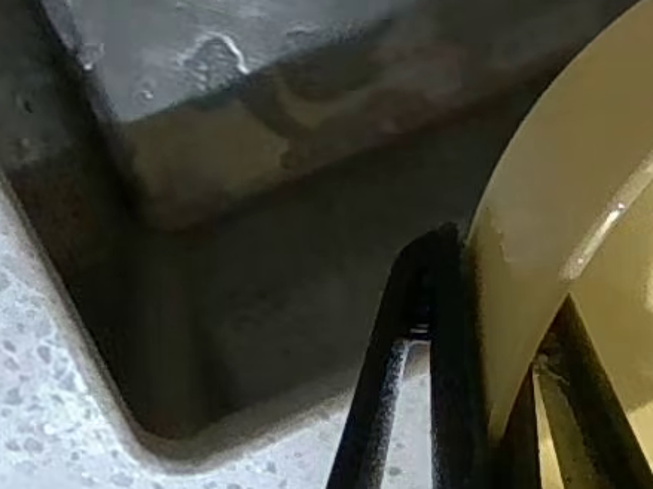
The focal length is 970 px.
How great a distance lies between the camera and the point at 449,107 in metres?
0.471

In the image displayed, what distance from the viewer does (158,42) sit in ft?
1.462

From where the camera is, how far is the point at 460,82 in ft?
1.547

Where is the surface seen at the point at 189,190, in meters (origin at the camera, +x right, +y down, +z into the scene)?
(-0.063, -0.024, 0.455)

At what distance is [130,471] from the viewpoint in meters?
0.256

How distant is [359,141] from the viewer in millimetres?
465

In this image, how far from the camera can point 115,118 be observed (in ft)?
1.468

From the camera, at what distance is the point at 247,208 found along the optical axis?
1.469ft

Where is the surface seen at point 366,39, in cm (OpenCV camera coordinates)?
(2.0, -9.6, 46.3)

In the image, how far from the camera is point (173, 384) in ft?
0.942

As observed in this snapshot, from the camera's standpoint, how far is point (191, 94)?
0.452 metres

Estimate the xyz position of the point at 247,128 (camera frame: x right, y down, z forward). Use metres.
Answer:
(-0.036, -0.053, 0.458)
